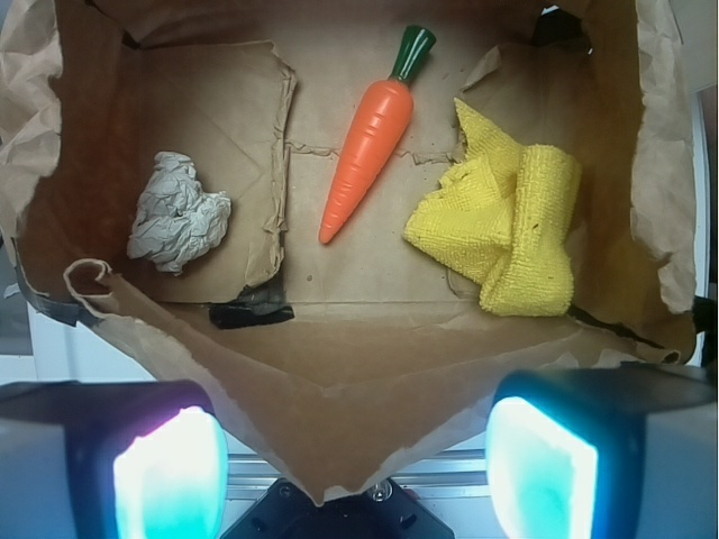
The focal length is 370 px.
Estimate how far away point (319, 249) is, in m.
0.21
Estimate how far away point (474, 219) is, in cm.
19.3
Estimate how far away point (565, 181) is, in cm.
17.1
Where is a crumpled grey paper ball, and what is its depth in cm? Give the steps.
Location: (178, 212)
Edge pixels: (159, 271), (197, 180)
Size in the image = √((197 − 159)² + (271 − 180)²) = 99 px
Actual size ≈ 5.4 cm
Distance from the camera = focal length × actual size ÷ size in the image = 370 × 5.4 ÷ 99 = 20.2 cm
